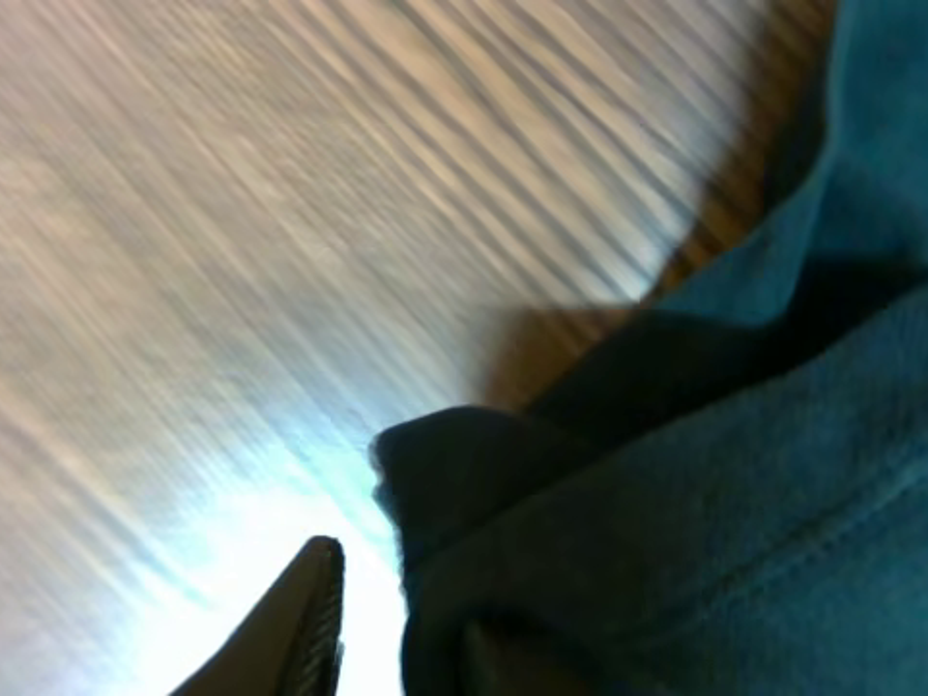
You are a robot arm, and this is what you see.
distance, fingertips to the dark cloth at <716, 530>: 7.8 centimetres
